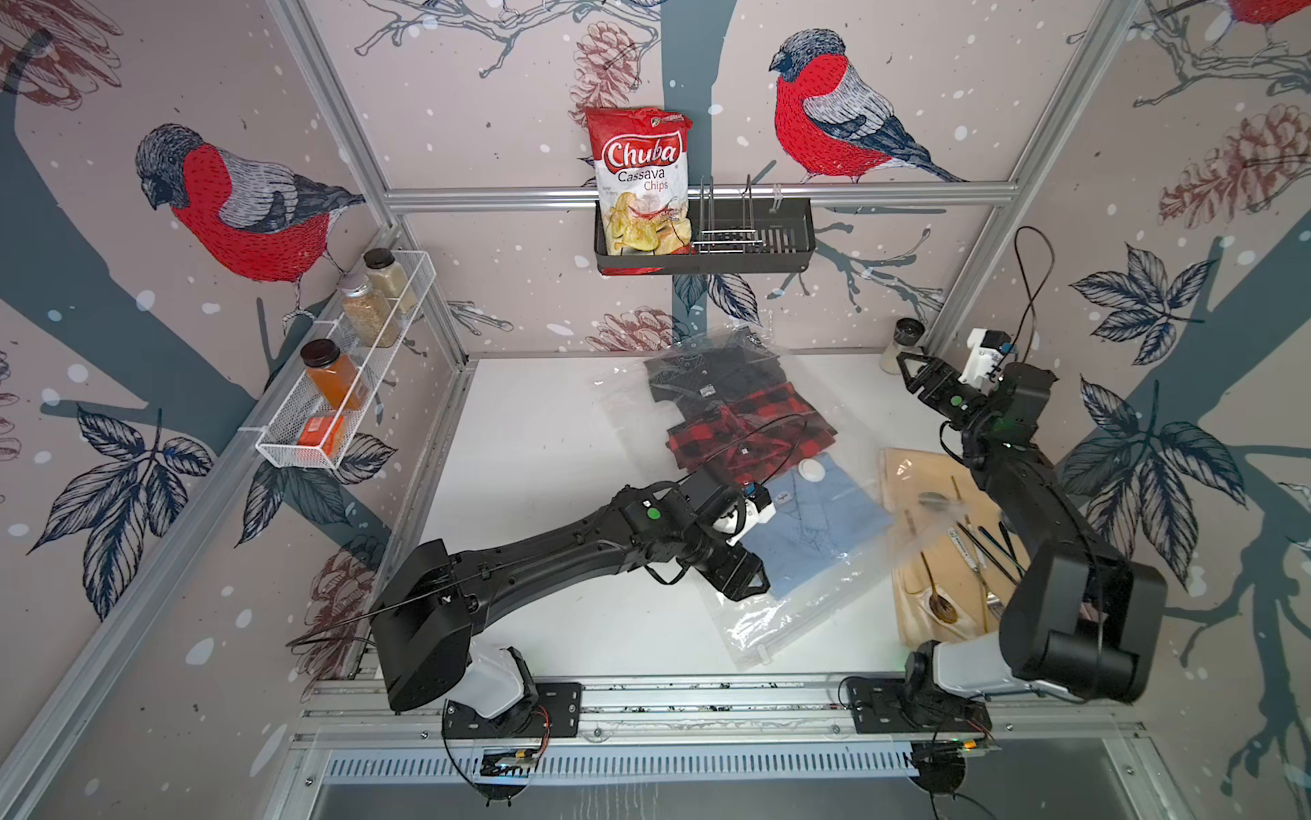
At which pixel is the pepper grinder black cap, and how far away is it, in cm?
(907, 332), 111.6 cm
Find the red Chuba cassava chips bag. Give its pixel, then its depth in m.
(640, 156), 0.832 m
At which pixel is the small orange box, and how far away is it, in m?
(317, 432), 0.680 m
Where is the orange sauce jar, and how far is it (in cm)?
(330, 370), 67.3 cm
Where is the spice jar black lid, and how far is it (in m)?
(377, 258), 0.817 m
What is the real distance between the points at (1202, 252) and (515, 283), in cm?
114.7
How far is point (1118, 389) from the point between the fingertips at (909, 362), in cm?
29.6
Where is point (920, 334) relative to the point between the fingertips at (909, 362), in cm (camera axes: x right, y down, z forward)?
15.4, -8.0, 26.9
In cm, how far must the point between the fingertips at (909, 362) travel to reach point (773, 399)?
32.1
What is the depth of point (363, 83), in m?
0.817
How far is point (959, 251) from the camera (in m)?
1.107
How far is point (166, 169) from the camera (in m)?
0.575
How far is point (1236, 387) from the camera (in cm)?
60.7
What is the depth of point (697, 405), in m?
1.105
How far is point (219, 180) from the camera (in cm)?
63.5
